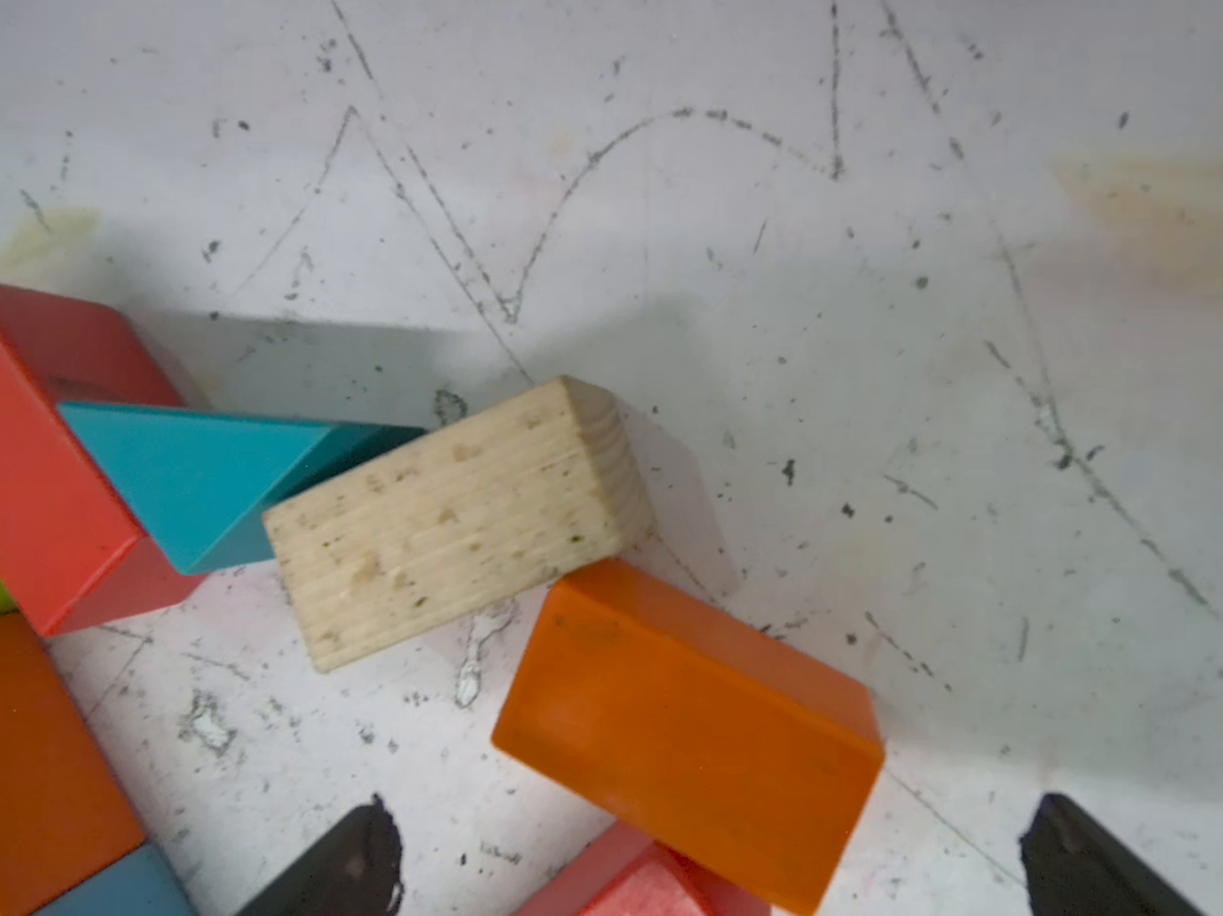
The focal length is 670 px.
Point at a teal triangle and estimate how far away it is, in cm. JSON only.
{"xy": [195, 468], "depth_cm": 11.8}
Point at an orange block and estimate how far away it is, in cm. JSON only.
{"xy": [688, 723], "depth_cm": 10.8}
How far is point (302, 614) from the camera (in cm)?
11.6
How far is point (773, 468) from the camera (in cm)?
13.4
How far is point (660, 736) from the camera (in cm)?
10.9
